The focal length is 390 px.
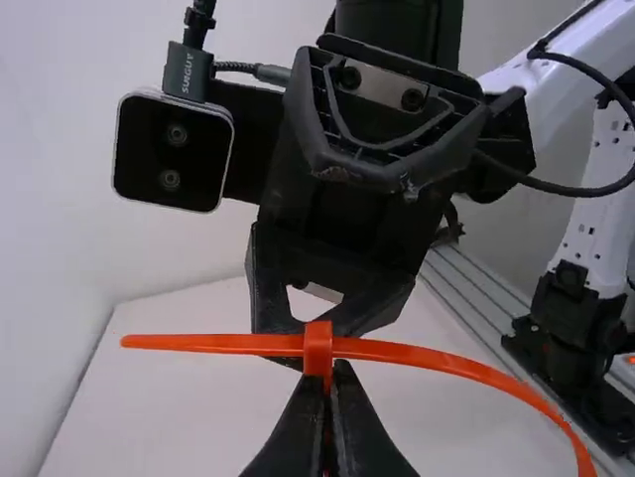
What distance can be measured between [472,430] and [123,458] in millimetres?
473

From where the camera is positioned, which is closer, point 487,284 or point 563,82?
point 563,82

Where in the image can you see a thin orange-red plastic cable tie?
[317,348]

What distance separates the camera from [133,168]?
151 millimetres

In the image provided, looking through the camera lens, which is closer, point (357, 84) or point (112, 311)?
point (357, 84)

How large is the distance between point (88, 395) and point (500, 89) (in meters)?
0.741

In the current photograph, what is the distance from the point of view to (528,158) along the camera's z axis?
0.249m

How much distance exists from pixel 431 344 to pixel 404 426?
0.562 feet

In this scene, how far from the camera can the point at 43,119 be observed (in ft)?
2.390

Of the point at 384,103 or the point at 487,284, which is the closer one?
the point at 384,103

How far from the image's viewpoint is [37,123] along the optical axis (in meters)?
0.729

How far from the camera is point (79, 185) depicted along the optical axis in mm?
791

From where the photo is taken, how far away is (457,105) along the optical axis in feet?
0.420

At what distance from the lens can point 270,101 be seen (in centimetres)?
16.5

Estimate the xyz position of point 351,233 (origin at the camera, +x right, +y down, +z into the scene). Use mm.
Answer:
(11, -4, 166)

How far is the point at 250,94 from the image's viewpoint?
16.2 cm

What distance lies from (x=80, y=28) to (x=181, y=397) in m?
0.666

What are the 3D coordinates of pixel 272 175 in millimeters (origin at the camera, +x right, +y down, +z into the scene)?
(-22, -27, 155)
